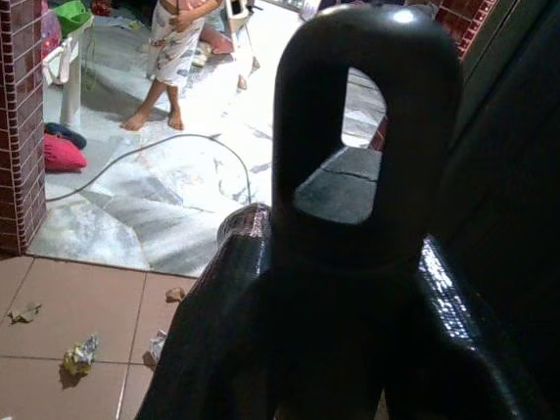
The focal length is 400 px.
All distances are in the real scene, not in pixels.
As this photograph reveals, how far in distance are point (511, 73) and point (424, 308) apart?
993 mm

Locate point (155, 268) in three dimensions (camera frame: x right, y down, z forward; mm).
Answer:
(-366, 172, 1182)

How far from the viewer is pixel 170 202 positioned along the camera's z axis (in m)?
1.431

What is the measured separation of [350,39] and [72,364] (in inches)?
40.50

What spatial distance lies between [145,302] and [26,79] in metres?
0.601

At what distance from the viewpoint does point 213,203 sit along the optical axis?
149.8 centimetres

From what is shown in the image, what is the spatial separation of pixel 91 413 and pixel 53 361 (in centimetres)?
14.9

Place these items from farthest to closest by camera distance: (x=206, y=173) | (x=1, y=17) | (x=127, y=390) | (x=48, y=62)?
(x=206, y=173), (x=48, y=62), (x=127, y=390), (x=1, y=17)

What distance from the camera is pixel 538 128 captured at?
2.919 ft

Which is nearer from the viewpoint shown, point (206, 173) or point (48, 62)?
point (48, 62)

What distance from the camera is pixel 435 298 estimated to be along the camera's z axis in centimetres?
6.1

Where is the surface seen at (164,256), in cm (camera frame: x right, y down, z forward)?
(-35.3, 14.1, 123.5)

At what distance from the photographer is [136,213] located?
4.384ft

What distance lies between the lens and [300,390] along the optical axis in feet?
0.237

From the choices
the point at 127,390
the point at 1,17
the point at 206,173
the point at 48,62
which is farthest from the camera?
the point at 206,173

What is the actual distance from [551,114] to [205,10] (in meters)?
1.253

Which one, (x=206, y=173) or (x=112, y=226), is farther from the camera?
(x=206, y=173)

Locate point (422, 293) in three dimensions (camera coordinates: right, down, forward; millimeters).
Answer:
(22, 13, 62)

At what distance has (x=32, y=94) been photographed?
899mm

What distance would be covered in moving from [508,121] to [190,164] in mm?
1157

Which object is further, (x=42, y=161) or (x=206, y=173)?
(x=206, y=173)

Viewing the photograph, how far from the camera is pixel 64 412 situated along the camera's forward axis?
836mm

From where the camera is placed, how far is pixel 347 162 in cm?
7.1
